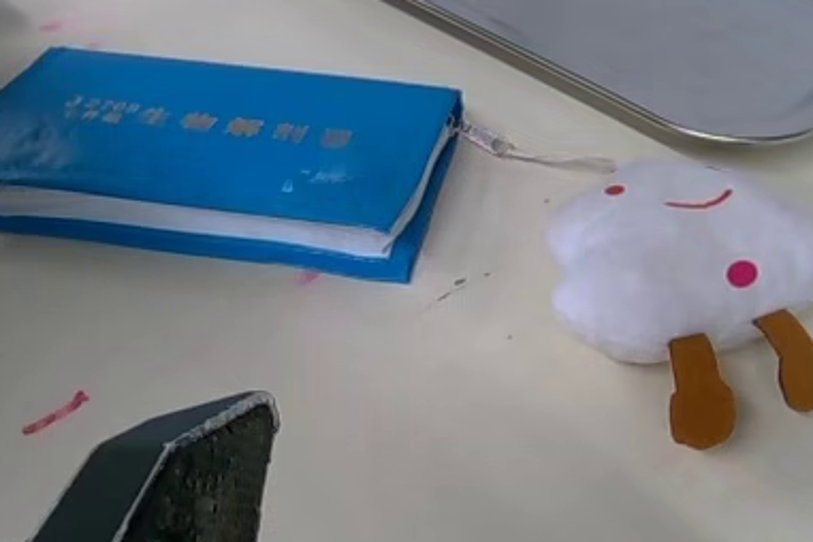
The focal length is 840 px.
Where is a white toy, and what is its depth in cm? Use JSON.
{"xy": [692, 267], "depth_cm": 24.0}
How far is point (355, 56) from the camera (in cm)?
35.6
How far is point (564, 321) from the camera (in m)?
0.255
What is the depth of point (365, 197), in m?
0.266
